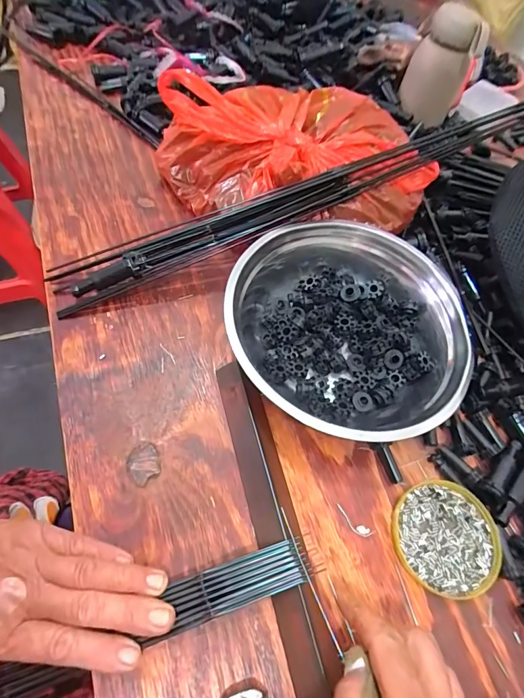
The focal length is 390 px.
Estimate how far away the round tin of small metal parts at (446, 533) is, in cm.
31.4
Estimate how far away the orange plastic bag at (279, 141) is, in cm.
43.3
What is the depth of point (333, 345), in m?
0.331
